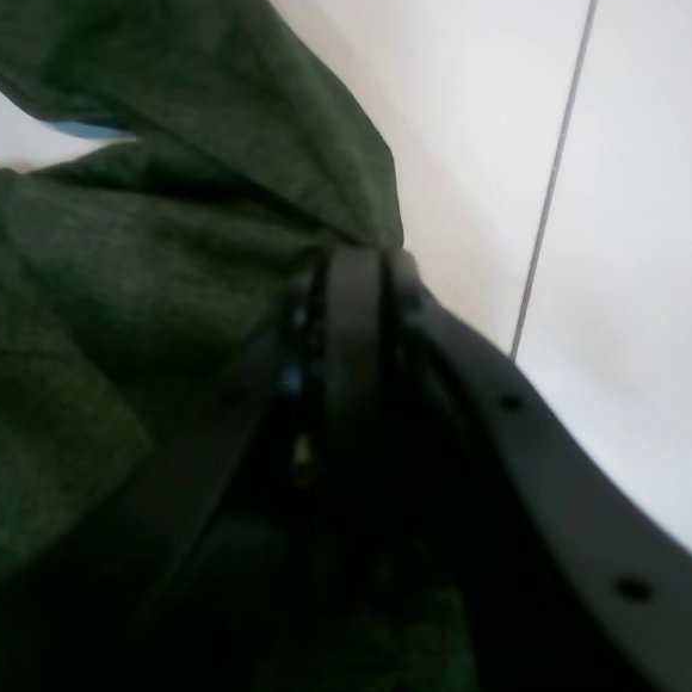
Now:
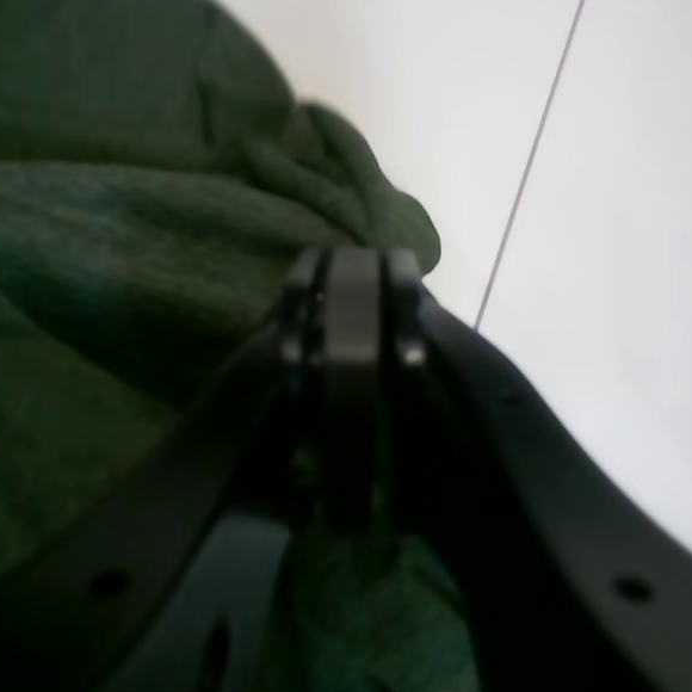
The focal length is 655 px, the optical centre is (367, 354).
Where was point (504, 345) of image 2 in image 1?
out of view
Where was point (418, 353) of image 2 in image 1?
on the gripper
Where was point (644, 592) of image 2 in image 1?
on the gripper
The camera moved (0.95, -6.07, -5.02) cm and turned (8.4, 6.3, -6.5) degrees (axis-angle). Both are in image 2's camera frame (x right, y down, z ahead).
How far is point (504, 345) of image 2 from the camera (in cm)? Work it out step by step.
In image 1: out of view, so can't triangulate
Depth by eye ~ 22.7 cm
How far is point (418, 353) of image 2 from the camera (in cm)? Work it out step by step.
In image 1: it moves with the camera, so can't triangulate
Depth by eye ~ 9.6 cm
